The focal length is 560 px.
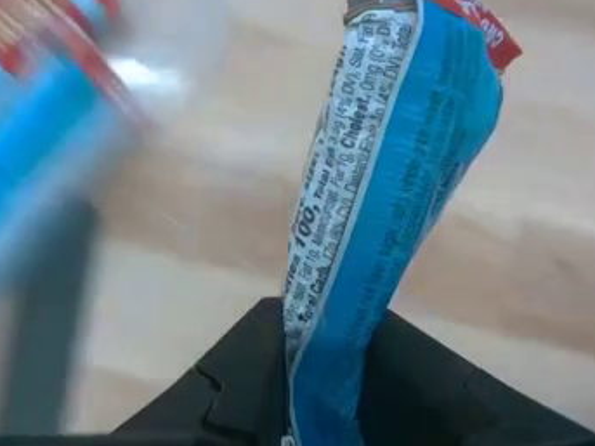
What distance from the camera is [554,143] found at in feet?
0.707

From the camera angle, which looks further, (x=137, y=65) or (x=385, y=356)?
(x=137, y=65)

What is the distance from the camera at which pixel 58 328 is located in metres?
0.199

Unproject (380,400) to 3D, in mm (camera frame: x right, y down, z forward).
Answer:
(12, 26, 85)

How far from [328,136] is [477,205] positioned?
0.463ft

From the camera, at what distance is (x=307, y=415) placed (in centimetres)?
9.3

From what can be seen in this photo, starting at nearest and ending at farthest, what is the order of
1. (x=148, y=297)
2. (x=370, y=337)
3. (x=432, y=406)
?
(x=432, y=406), (x=370, y=337), (x=148, y=297)

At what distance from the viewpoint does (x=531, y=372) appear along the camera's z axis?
0.688ft

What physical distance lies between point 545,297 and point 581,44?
97mm

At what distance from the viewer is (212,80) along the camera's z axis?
20.7cm

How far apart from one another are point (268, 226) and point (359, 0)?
5.01 inches

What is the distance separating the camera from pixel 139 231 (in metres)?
0.203

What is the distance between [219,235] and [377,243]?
126 mm

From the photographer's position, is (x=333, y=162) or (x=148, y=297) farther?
(x=148, y=297)

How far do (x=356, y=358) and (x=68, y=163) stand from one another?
0.126 m

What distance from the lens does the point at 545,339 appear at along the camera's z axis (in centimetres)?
21.1

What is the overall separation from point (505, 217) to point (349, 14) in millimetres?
147

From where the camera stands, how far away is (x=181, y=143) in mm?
206

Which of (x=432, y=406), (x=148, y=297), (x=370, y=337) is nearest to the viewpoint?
(x=432, y=406)

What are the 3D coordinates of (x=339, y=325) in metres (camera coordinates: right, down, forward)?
(0.006, 0.016, 0.089)

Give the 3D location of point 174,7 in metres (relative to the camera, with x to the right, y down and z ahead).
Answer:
(-0.046, -0.081, 0.208)

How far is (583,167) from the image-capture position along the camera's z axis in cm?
21.6

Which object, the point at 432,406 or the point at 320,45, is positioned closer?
the point at 432,406
